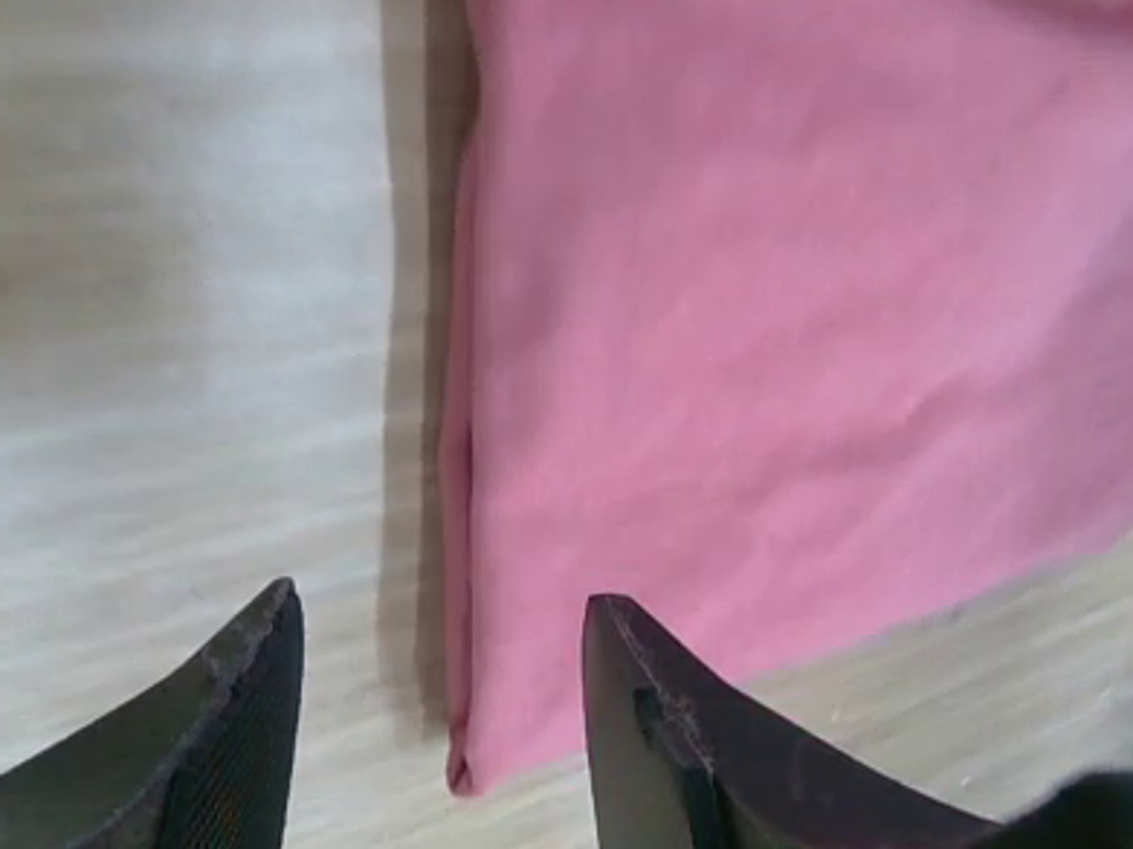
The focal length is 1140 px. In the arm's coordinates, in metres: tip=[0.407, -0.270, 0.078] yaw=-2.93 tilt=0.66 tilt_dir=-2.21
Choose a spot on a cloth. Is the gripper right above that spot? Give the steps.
Cloth: at (882, 68)
Where the gripper would land: (267, 429)
Gap right in the picture ≈ 0.125 m
Gap up in the picture ≈ 0.055 m
Picture right, in the arm's axes = (cos(yaw), sin(yaw)) = (cos(-2.93), sin(-2.93)) = (-0.978, -0.210)
Picture up, in the arm's axes = (-sin(yaw), cos(yaw)) = (0.210, -0.978)
Move = gap right * picture right + gap up * picture up = 0.125 * (-0.978, -0.210) + 0.055 * (0.210, -0.978) = (-0.111, -0.080) m
Goal = tip + move = (0.407, -0.270) + (-0.111, -0.080) = (0.296, -0.350) m
Length of the move = sqrt((-0.111)^2 + (-0.080)^2) = 0.137 m
Lined up (within 0.02 m)? 0.137 >= 0.02, so no
